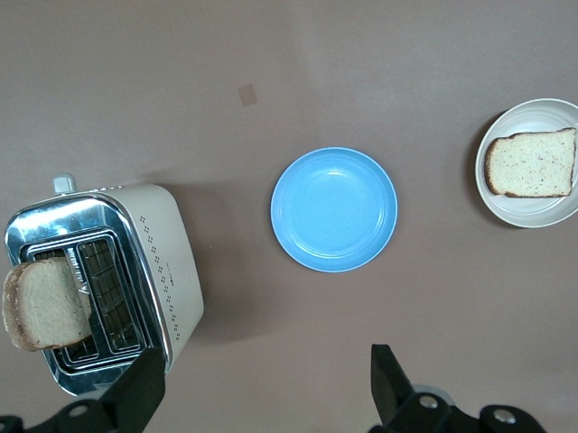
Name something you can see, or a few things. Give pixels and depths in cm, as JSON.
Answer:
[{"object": "toaster", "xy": [109, 289], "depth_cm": 42.6}]

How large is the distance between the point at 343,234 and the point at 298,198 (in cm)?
9.4

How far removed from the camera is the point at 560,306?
0.601 m

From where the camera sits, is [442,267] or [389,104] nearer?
[389,104]

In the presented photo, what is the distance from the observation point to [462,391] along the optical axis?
0.628 meters

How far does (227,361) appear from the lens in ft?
2.031

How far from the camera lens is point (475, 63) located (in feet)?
1.765

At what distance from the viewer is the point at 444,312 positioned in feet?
1.980

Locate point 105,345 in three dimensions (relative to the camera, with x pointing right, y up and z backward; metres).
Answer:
(-0.226, -0.152, -0.420)

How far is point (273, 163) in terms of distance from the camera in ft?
1.848

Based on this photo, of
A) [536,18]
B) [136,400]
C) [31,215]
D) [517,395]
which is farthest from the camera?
[517,395]

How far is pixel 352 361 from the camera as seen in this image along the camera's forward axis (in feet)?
2.029

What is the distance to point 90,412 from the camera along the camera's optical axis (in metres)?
0.102

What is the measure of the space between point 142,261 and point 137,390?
1.008 feet

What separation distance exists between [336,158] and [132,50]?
356 millimetres

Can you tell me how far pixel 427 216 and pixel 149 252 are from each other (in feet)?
1.403

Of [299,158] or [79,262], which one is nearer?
[79,262]

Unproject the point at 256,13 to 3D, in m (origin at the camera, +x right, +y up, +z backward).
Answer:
(-0.053, 0.313, -0.526)
